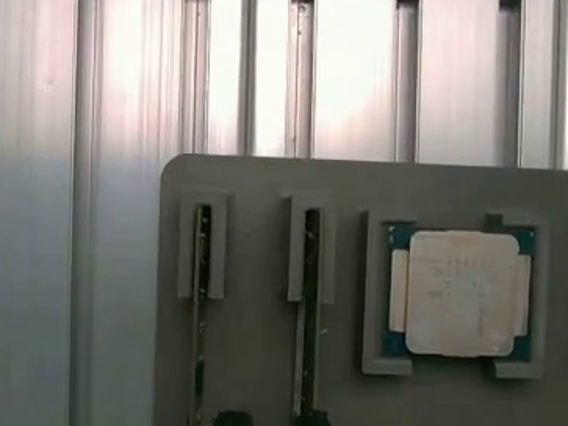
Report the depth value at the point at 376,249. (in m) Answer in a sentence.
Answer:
That's 0.216 meters.
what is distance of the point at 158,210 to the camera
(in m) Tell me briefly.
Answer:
About 0.225 meters from the camera.
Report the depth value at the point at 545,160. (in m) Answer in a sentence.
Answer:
Its depth is about 0.243 meters.
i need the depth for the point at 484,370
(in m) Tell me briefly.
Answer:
Approximately 0.229 meters.
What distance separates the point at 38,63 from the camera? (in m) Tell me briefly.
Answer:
Approximately 0.224 meters.
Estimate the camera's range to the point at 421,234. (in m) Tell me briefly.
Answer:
Maybe 0.215 meters.
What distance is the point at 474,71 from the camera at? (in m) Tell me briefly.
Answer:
0.241 meters or so.
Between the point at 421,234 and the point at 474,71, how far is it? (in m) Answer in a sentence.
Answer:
It comes to 0.071 meters.
